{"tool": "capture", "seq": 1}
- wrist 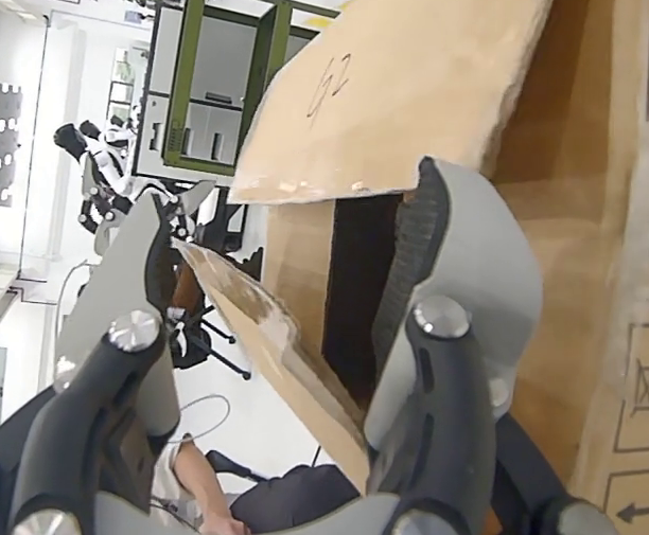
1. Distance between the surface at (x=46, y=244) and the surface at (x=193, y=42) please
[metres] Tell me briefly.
Roughly 5.73 m in a straight line.
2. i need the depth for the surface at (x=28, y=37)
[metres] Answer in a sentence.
That's 5.48 m.
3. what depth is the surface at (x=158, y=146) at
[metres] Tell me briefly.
Maybe 1.93 m.
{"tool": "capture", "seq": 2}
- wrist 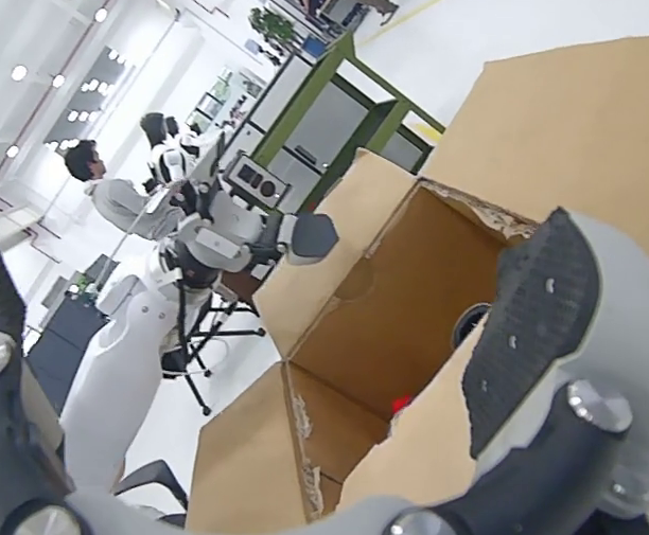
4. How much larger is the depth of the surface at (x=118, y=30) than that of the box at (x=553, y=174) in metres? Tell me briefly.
5.44 m farther.
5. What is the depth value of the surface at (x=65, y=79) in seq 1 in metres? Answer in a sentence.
It's roughly 5.67 m from the lens.
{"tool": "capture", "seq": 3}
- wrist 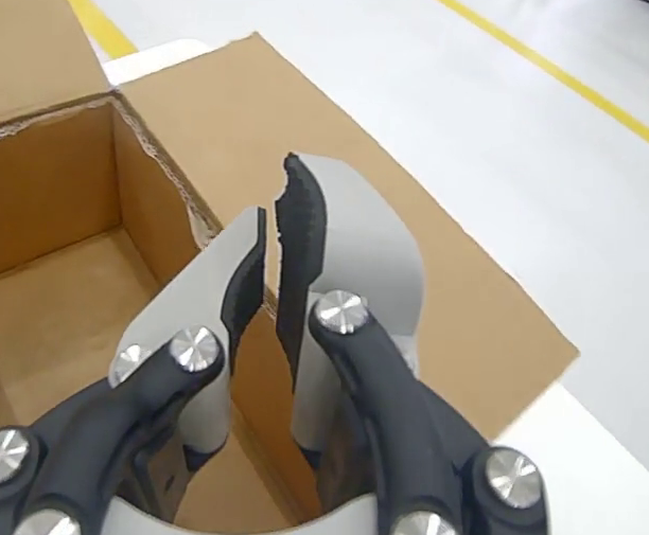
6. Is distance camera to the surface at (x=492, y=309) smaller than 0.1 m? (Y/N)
N
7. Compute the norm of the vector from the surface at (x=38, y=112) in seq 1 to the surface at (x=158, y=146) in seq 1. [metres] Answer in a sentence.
I'd say 5.04 m.
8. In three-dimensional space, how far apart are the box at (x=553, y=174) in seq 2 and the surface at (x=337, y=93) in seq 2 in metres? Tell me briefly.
approx 1.86 m
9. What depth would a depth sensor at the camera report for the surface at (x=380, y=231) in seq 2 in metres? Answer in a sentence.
It's 0.50 m away.
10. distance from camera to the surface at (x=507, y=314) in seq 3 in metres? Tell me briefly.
Somewhere near 0.29 m.
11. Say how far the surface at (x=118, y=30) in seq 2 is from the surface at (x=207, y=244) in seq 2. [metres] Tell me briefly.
Somewhere around 6.55 m.
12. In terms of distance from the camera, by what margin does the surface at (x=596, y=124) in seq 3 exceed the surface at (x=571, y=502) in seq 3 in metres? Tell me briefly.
About 1.43 m.
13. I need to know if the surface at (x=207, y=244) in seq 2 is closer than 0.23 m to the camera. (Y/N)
N
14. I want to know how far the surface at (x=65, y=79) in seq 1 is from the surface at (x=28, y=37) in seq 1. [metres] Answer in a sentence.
It's about 0.69 m.
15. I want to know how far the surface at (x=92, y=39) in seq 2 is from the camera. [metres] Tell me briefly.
Around 5.76 m.
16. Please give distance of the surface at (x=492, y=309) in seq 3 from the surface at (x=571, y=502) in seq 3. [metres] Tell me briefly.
Straight line: 0.23 m.
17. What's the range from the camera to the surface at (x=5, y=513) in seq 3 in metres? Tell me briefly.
Around 0.07 m.
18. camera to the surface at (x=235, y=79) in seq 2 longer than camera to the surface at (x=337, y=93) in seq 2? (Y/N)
Y
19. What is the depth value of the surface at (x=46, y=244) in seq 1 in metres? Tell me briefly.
Approximately 6.24 m.
